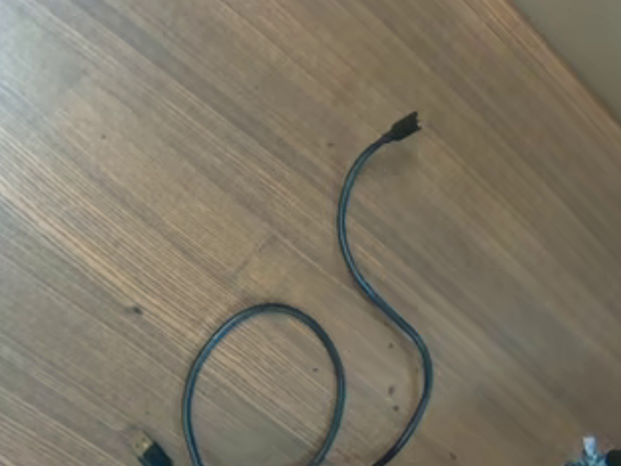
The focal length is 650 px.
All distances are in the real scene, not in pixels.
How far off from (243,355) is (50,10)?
0.861 ft

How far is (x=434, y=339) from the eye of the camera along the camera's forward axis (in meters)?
0.500

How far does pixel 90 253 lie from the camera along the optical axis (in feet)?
1.364

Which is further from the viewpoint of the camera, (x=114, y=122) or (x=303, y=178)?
(x=303, y=178)

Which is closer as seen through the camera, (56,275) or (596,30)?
(56,275)

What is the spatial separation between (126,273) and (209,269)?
0.056m

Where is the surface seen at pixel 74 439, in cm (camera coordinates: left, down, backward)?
(15.1, 13.2, -40.4)

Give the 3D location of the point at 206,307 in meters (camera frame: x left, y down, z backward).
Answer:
(0.072, 0.051, -0.440)

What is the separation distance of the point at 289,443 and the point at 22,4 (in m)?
0.344

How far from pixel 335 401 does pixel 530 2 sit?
357 millimetres

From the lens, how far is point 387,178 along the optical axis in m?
0.496

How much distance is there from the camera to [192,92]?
17.61 inches

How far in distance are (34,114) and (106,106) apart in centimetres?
4.5

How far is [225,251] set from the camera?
0.448 meters

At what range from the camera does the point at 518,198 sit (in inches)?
21.13

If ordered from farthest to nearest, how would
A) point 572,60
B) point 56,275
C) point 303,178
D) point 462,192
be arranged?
point 572,60 → point 462,192 → point 303,178 → point 56,275

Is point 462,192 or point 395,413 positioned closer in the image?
point 395,413

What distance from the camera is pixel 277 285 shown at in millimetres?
459

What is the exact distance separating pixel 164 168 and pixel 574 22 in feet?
1.140

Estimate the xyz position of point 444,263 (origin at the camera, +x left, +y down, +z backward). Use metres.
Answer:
(-0.104, 0.024, -0.508)

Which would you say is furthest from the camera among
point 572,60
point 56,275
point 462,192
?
point 572,60

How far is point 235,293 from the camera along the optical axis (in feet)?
1.469

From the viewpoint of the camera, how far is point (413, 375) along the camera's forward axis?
0.491 m
